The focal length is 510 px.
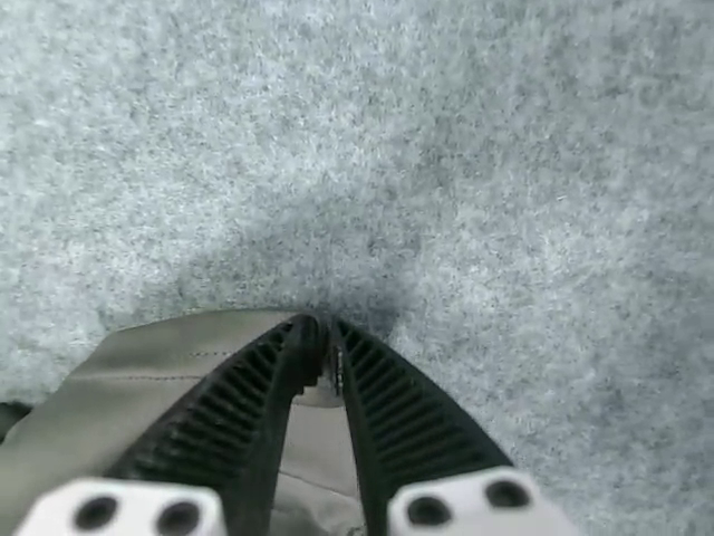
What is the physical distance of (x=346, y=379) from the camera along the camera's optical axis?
0.11m

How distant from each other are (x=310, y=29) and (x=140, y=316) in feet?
0.36

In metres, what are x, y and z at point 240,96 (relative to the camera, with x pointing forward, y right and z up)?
(0.143, -0.031, 0.047)

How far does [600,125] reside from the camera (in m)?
0.14

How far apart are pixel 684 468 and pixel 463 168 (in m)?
0.13

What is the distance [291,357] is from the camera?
11.8cm

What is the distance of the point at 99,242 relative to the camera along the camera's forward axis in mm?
165

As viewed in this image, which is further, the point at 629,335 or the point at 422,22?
the point at 629,335

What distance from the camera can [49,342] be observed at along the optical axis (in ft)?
0.60

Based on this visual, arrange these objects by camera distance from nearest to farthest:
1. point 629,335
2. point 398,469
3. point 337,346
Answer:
point 398,469 → point 337,346 → point 629,335

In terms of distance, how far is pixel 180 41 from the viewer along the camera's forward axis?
0.14m

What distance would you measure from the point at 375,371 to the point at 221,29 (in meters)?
0.10

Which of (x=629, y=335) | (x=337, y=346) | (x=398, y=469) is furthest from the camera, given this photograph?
(x=629, y=335)

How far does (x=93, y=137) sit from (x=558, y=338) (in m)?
0.16

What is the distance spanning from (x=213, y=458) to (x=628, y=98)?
0.13 metres

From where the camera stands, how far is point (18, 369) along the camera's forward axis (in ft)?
0.62

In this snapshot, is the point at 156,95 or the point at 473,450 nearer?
the point at 473,450

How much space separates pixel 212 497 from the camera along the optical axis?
0.08 meters

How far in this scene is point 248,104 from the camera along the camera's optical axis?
0.472ft

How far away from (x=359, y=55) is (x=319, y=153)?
0.03 meters

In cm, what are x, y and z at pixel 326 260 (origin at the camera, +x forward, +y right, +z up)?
(15.9, -0.8, 0.0)

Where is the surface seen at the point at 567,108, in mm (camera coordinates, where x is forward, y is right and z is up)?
(136, 58, 41)
